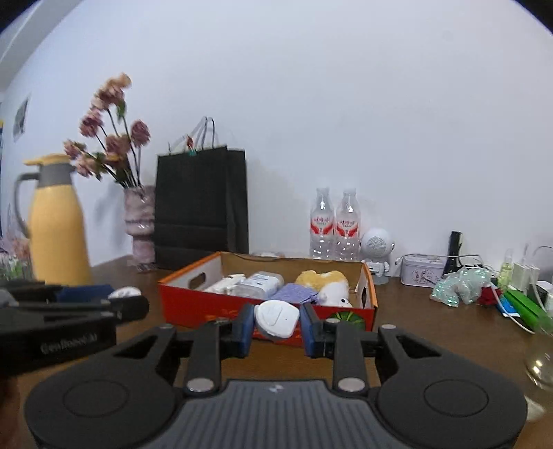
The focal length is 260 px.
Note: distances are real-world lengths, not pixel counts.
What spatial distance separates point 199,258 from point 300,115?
1.529 ft

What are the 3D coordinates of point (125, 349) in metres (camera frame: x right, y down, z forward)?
(-0.050, 0.033, 0.069)

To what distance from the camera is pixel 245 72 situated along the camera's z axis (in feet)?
2.06

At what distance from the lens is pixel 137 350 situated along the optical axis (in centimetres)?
7.3

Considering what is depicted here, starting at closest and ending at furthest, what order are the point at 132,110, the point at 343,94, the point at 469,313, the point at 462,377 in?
the point at 462,377 → the point at 469,313 → the point at 343,94 → the point at 132,110

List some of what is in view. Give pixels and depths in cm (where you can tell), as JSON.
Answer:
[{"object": "yellow jug", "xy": [57, 238], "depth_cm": 34.4}, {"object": "purple cloth", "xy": [296, 294], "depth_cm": 43.4}, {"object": "brown table", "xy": [432, 321], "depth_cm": 38.6}, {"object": "white gadget", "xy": [277, 318]}, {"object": "open red cardboard box", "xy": [194, 304], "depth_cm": 37.0}, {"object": "black bag", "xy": [200, 204], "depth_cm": 61.8}]

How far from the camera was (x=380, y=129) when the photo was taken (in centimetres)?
57.5

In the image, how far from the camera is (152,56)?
0.69 metres

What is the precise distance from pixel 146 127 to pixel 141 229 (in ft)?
0.97

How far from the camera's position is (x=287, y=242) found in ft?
2.32

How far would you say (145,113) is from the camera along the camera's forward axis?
742 millimetres

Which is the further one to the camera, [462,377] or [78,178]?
[78,178]

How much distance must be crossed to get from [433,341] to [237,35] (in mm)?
944

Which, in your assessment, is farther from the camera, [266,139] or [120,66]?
[120,66]

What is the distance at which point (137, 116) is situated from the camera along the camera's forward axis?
75.3cm

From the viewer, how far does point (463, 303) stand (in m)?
0.44

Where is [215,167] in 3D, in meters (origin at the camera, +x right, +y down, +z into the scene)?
(-0.154, -0.198, 0.590)

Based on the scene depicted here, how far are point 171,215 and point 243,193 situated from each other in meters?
0.21
